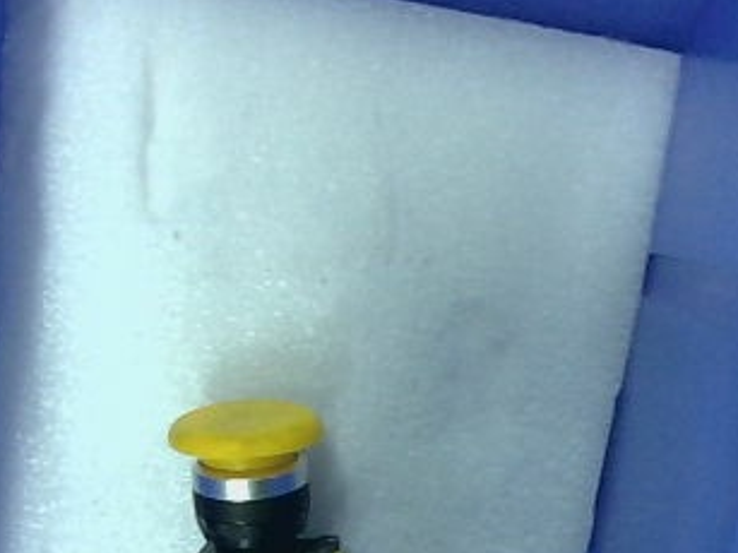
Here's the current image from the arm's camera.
The physical length of the yellow-capped button @ (234, 433) comes to roughly 37 mm.
